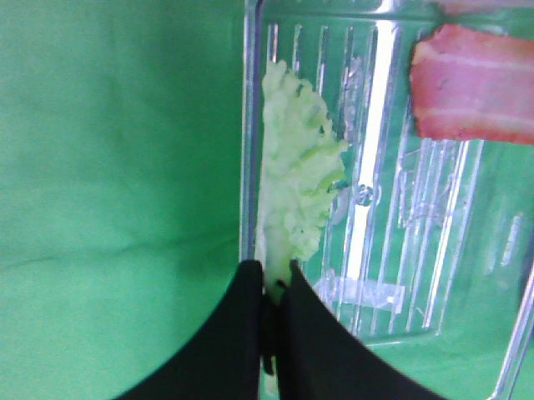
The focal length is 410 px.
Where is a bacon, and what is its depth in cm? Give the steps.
Pixel: (471, 77)
Endpoints: (470, 138), (475, 31)
Span in the image = √((475 - 470)² + (138 - 31)²) = 107 px
Actual span ≈ 4.7 cm
Distance from the camera = focal length · actual span / span in the image = 410 · 4.7 / 107 = 18.0 cm
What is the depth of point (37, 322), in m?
0.193
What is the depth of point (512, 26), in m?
0.183
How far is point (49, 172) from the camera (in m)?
0.171
